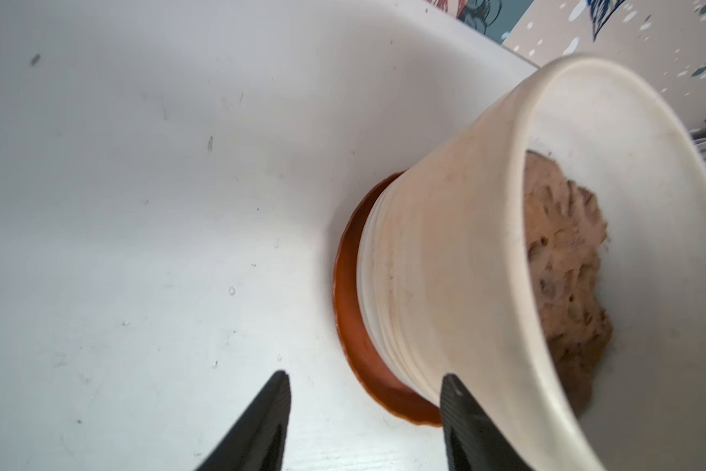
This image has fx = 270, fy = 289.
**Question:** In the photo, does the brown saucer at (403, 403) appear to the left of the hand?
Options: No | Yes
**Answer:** No

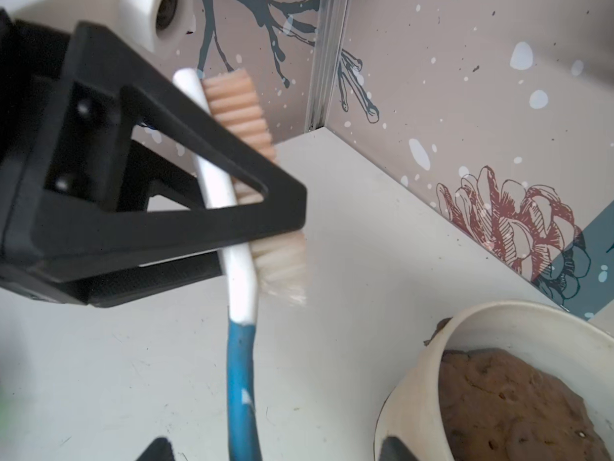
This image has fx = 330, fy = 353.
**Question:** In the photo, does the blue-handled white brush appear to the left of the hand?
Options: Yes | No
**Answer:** Yes

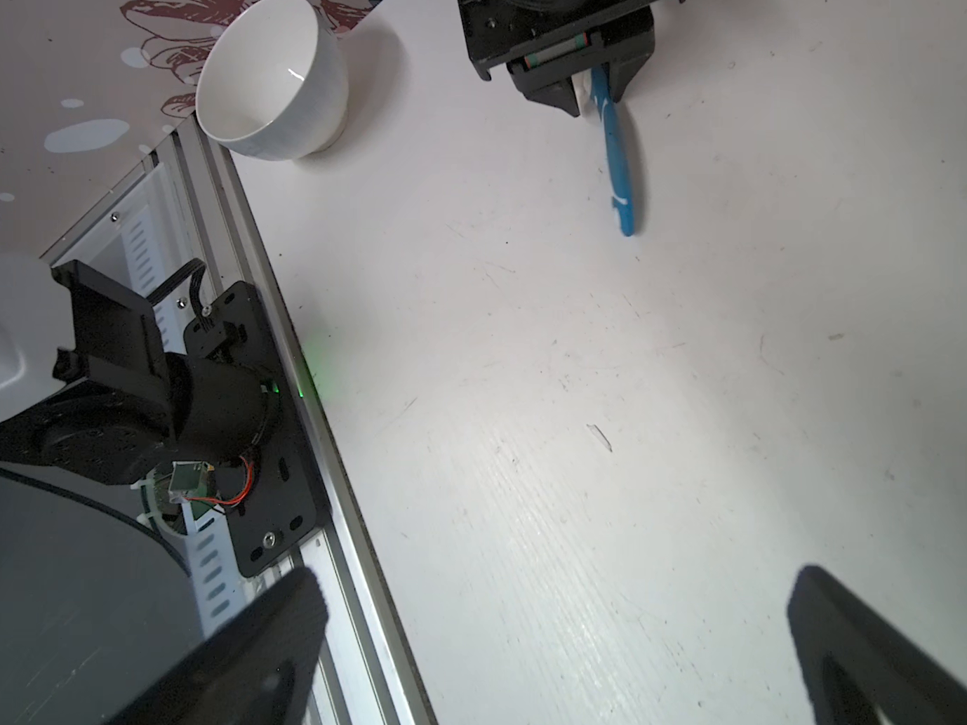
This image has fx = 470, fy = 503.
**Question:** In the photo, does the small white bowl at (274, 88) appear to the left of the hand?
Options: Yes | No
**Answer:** Yes

